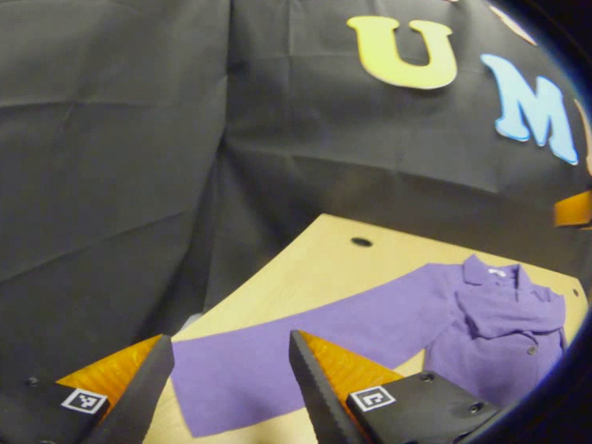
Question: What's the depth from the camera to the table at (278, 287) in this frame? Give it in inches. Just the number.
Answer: 15.5

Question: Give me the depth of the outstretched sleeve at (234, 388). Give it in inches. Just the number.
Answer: 7.7

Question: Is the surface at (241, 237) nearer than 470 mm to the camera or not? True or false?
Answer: false

